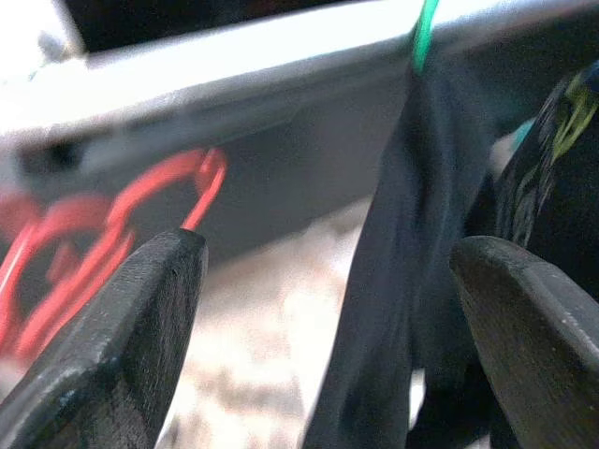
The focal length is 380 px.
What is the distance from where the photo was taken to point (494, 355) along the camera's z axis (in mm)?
80

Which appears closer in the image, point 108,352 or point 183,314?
point 108,352

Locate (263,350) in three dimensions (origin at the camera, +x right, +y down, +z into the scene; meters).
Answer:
(-0.096, 0.303, 0.901)

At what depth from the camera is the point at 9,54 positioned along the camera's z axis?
817 mm

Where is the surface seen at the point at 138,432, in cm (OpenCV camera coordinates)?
(-2.8, 3.6, 6.4)

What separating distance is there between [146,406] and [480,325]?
2.84 inches

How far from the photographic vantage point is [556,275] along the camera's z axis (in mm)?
70

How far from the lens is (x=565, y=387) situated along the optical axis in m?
0.060

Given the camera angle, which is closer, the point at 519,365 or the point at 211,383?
the point at 519,365

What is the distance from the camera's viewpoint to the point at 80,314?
61 millimetres

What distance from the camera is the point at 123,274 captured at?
0.070 metres

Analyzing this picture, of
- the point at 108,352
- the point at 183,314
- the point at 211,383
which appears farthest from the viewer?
the point at 211,383

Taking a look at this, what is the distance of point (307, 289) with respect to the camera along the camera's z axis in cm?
98.9

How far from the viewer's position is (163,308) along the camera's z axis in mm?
69

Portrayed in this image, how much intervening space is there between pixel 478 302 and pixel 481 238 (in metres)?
0.016

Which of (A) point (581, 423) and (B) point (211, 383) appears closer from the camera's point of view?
(A) point (581, 423)

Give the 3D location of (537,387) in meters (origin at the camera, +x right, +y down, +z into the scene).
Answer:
(0.042, 0.029, 0.067)

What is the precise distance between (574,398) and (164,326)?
0.231ft

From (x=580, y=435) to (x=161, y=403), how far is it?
0.073 m

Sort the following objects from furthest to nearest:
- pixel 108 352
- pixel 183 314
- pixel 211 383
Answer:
pixel 211 383
pixel 183 314
pixel 108 352

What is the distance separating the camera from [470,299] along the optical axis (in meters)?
0.091

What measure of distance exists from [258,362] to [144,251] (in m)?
0.873

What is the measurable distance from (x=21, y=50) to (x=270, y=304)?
2.681ft
